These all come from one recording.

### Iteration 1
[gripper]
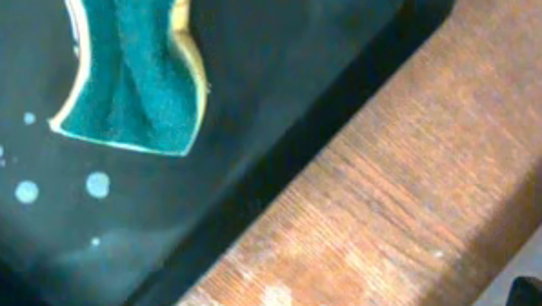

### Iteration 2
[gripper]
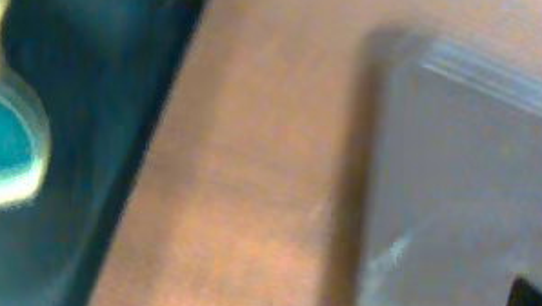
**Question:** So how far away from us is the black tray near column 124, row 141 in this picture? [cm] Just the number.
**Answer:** 32.0

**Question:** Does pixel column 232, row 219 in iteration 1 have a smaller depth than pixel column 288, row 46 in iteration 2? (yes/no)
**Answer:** yes

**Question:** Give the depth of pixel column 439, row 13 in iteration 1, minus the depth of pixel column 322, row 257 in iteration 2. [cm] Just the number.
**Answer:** -6.0

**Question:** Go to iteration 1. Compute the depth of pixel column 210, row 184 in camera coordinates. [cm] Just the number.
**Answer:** 31.3

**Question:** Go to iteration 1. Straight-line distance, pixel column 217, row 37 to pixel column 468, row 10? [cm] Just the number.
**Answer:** 14.1

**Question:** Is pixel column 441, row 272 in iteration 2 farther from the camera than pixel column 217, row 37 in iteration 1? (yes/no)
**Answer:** yes

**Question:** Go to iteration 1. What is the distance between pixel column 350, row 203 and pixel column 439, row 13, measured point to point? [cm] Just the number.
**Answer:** 11.2

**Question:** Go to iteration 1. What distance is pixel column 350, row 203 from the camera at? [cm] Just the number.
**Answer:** 33.4

